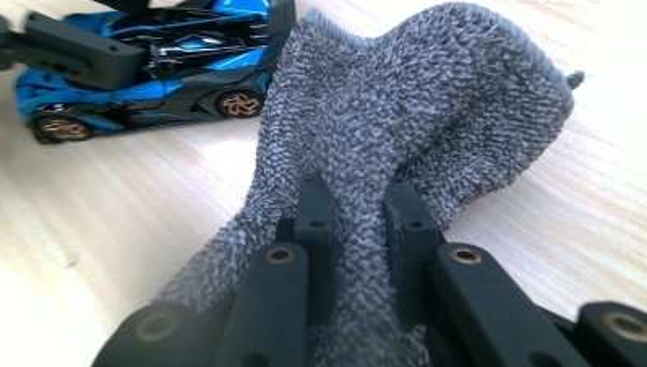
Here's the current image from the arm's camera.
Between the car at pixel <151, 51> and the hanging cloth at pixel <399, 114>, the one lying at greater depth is the car.
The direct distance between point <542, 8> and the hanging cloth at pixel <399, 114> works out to 0.162 m.
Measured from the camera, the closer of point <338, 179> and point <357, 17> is point <338, 179>.
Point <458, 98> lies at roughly 0.089 m from the camera.
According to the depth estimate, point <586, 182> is 0.152 m from the camera.
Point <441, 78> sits 0.088 m from the camera.
